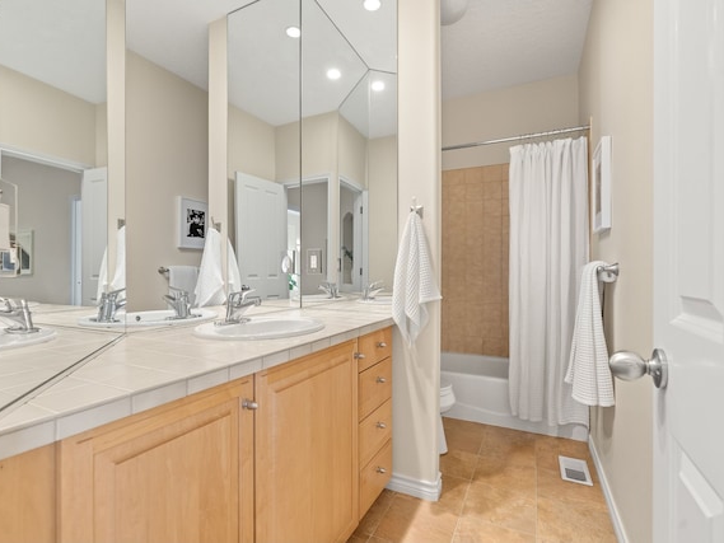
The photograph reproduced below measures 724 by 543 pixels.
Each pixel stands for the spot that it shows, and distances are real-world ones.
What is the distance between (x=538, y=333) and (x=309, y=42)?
239cm

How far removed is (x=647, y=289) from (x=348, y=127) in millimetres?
1852

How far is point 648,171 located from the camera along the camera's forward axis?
1.23 m

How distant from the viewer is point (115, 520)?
646mm

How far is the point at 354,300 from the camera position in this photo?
101 inches

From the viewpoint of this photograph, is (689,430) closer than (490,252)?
Yes

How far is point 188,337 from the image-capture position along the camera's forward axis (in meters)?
1.23

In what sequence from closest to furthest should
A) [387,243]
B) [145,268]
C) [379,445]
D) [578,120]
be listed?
[145,268]
[379,445]
[387,243]
[578,120]

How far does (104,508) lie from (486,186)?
333cm

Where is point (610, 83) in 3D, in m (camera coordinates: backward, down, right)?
(-1.80, -0.89, 1.17)

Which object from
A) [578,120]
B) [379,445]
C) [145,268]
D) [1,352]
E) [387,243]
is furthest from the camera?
[578,120]

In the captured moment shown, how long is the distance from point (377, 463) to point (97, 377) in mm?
1294

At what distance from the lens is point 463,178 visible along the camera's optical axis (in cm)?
341

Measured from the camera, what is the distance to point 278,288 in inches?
78.9

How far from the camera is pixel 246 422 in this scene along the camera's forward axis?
0.94 m

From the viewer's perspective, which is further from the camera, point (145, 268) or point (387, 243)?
point (387, 243)

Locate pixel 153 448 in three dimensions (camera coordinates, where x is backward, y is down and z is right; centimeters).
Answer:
(-72, 35, -41)

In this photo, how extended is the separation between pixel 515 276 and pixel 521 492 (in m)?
1.41

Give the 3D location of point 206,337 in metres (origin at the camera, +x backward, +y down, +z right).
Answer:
(-1.20, 0.22, -0.51)

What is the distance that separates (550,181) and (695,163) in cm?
233

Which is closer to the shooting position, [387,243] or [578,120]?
[387,243]

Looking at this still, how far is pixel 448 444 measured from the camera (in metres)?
2.41

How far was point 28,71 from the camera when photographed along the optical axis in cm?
69
